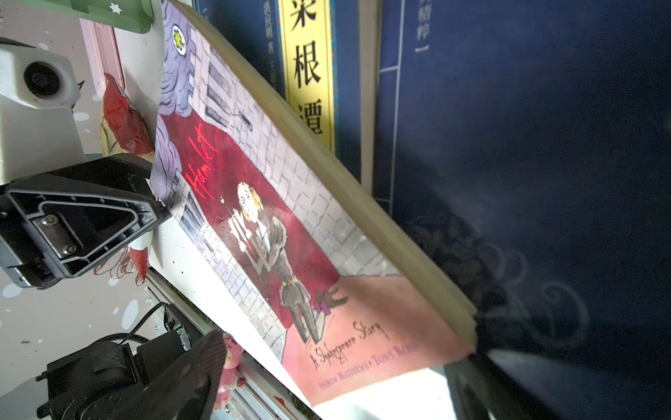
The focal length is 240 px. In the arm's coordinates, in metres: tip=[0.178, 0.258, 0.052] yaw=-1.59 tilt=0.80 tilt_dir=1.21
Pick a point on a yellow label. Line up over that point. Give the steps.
Yellow label: at (304, 15)
Spot straight below the gripper: (347, 328)
Error right in the image ≈ -0.031 m
Error up in the image ≈ 0.121 m
Image right, in the arm's axes = (cos(yaw), sin(yaw)) = (cos(-1.59), sin(-1.59)) = (-0.019, -1.000)
Image up, in the arm's axes = (-sin(yaw), cos(yaw)) = (1.000, -0.019)
Move = error right * image right + error up * image up = -0.031 * (-0.019, -1.000) + 0.121 * (1.000, -0.019) = (0.122, 0.029) m
Target = tip + move = (0.178, 0.258) + (0.122, 0.029) = (0.300, 0.287) m
Distance to move = sqrt(0.122^2 + 0.029^2) = 0.125 m
Lined up before moving (within 0.02 m)? 0.125 >= 0.02, so no
